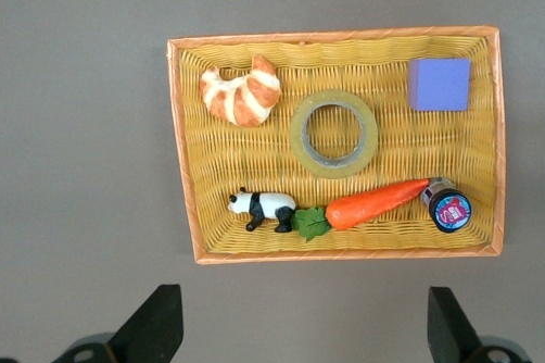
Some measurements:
So which one is bigger in real life, the basket near x=459, y=147 or the tape? Answer: basket
Reply with right or left: which side of the basket near x=459, y=147 is the tape on in the image? Answer: left
